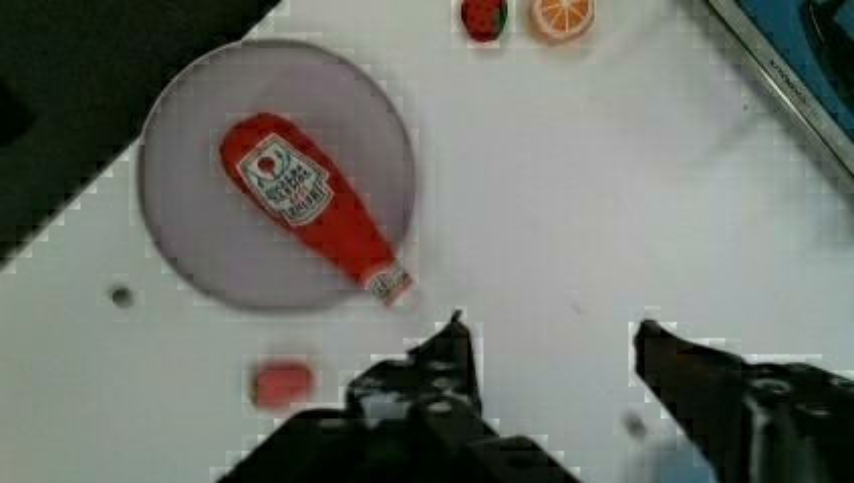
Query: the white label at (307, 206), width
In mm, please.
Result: Around 52 millimetres.
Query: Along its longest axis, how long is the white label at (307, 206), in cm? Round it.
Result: Around 7 centimetres.
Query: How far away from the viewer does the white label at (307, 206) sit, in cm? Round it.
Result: Around 52 centimetres.
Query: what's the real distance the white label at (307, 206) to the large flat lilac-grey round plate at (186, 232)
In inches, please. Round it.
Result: Around 5 inches.
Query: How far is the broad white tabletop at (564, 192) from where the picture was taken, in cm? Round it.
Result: Around 58 centimetres.
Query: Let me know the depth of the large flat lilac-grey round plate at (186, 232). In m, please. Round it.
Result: Around 0.55 metres.
